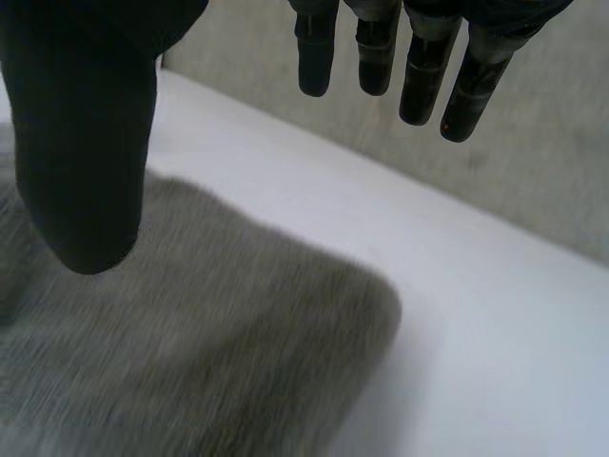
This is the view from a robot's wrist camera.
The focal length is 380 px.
The z-distance from the camera to the surface at 284,71 is 30 inches.
The z-distance from the camera to the surface at 593,274 is 20 inches.
The z-distance from the camera to the surface at 566,22 is 20 inches.
The z-distance from the camera to the surface at 508,107 is 23 inches.
The z-distance from the camera to the surface at 384,205 is 20 inches.
The z-distance from the camera to the surface at 579,274 is 20 inches.
